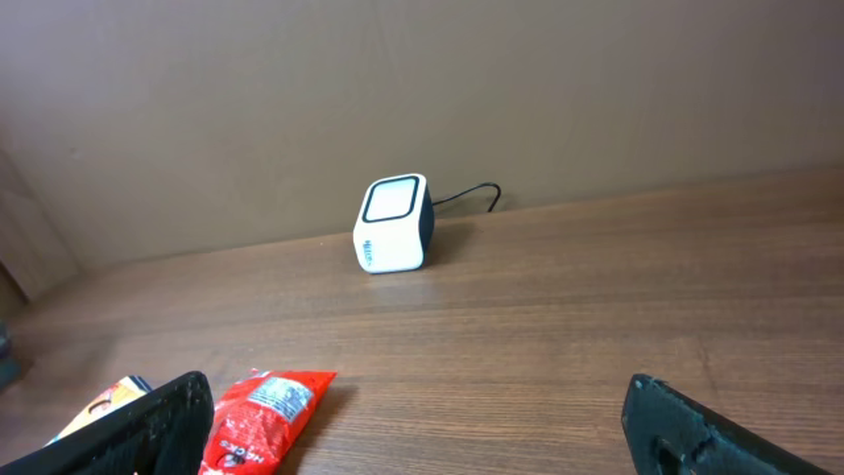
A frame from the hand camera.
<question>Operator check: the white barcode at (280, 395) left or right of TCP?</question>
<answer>left</answer>
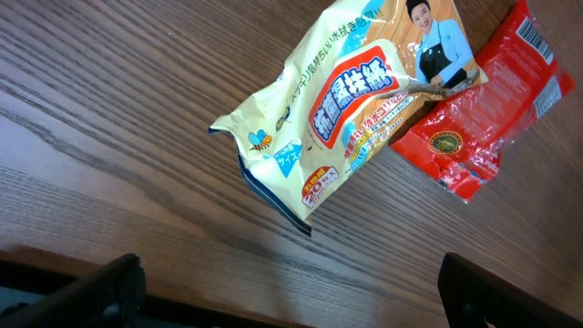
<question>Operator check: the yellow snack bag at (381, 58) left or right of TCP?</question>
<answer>right</answer>
